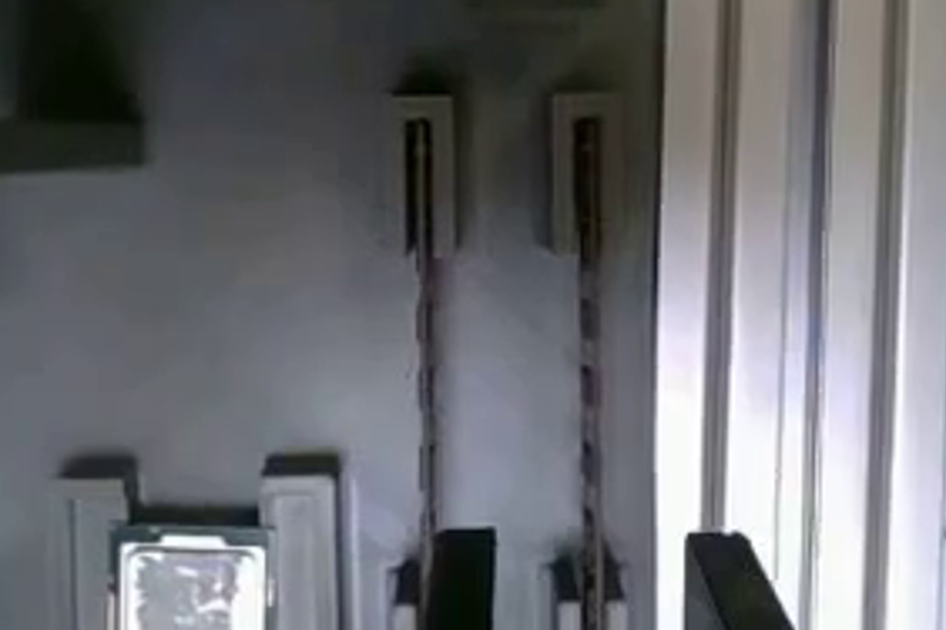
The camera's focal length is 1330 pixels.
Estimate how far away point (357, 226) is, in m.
0.303
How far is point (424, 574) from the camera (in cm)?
30.4
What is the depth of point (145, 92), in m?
0.302
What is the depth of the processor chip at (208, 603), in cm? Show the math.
Real size ≈ 3.5 cm
Edge pixels: (116, 599), (270, 607)
Apparent size = √((270 − 116)² + (607 − 599)²) = 154 px
Distance from the camera = focal length × real size / apparent size = 1330 × 3.5 / 154 = 30.2 cm
